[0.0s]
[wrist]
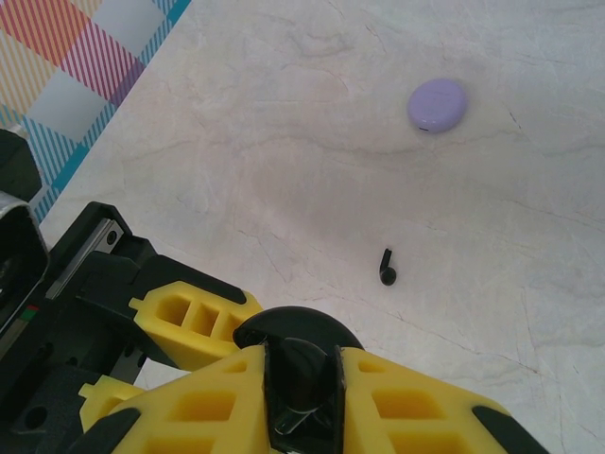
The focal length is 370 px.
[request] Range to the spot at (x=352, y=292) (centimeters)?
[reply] 32.8 cm
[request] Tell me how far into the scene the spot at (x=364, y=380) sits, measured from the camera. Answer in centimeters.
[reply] 7.1 cm
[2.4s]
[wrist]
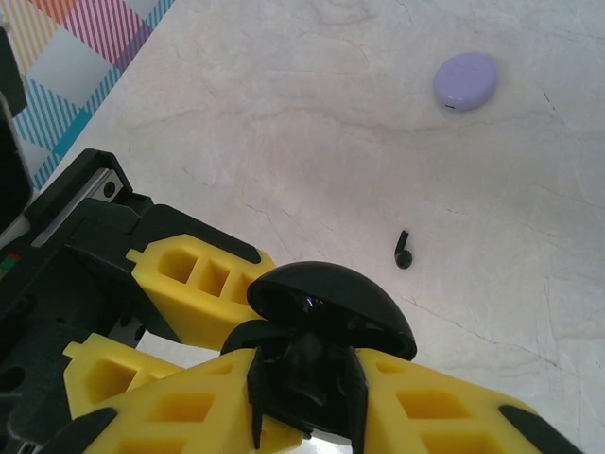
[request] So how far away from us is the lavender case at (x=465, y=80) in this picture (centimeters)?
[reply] 30.5 cm
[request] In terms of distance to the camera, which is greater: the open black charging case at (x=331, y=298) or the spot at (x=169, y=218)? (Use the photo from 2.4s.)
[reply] the spot at (x=169, y=218)
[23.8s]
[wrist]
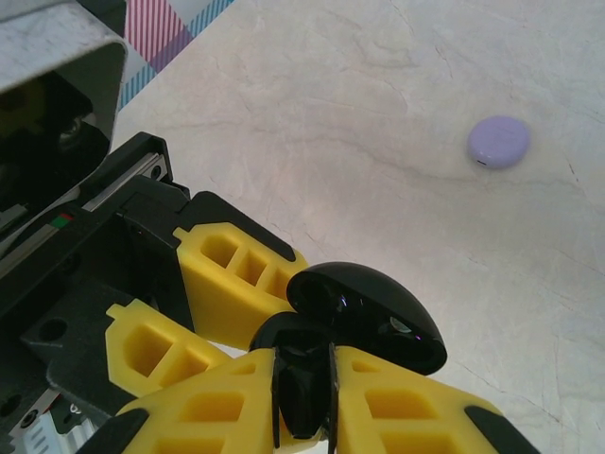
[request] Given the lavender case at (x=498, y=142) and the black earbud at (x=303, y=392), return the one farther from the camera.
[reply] the lavender case
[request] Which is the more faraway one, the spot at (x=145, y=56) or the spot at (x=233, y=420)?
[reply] the spot at (x=145, y=56)
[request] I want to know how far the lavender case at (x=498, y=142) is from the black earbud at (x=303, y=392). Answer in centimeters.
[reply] 32.3 cm
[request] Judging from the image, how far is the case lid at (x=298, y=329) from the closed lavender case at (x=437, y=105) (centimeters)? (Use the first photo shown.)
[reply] 28.1 cm
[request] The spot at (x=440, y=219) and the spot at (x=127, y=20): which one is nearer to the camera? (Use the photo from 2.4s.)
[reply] the spot at (x=440, y=219)
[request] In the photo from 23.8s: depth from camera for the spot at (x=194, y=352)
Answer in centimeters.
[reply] 9.4 cm
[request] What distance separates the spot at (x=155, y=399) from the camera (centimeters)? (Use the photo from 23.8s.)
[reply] 6.5 cm
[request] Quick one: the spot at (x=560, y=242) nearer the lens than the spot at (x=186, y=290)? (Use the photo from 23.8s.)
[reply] no
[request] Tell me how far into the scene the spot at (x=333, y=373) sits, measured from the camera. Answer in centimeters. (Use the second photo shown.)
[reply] 9.8 cm
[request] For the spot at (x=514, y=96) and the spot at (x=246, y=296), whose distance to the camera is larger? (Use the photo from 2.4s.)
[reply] the spot at (x=514, y=96)
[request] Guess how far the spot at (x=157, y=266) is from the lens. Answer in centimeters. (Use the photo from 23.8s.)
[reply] 11.8 cm
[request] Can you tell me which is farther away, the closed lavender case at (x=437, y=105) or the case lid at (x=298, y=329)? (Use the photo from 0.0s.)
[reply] the closed lavender case
